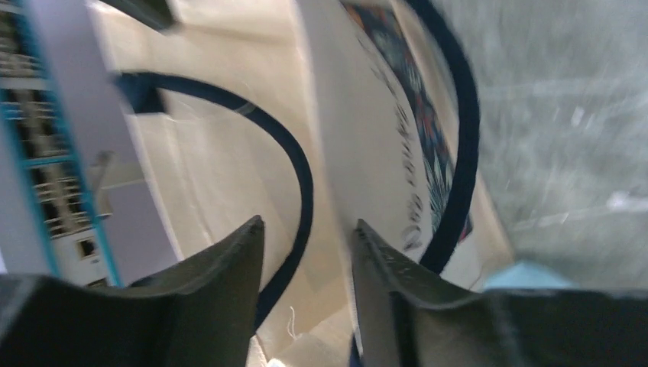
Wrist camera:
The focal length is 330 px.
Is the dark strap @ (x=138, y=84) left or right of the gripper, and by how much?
150 mm to the left.
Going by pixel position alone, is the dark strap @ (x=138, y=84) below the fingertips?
No.
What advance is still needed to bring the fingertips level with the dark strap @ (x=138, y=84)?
157 mm in the pointing direction.
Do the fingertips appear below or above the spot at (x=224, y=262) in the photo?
In the photo, the fingertips are above the spot at (x=224, y=262).
